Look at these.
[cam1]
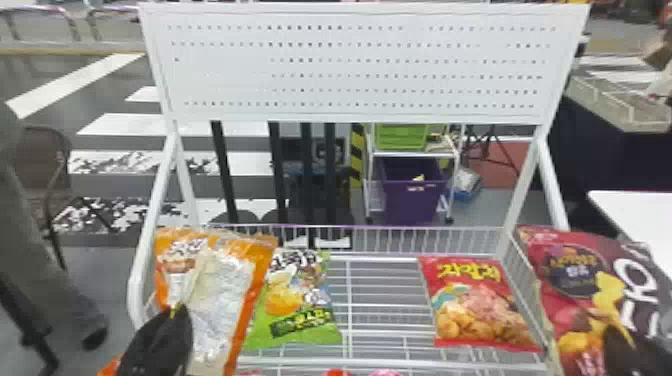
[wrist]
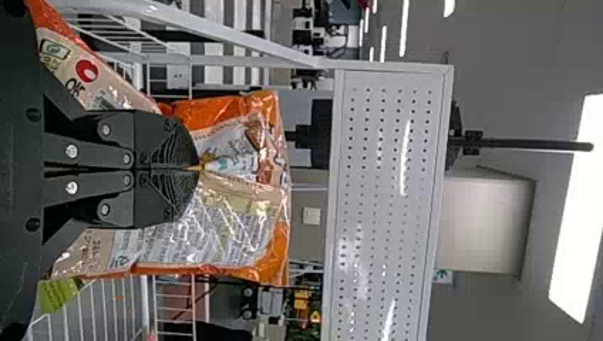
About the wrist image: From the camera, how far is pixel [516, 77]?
8 ft

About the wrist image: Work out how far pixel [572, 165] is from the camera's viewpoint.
6 ft

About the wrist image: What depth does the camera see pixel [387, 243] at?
2 ft

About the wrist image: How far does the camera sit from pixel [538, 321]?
7 ft

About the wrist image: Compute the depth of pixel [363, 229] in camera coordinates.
2 ft

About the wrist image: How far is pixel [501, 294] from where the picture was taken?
8 ft

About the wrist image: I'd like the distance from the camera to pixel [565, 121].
6 ft

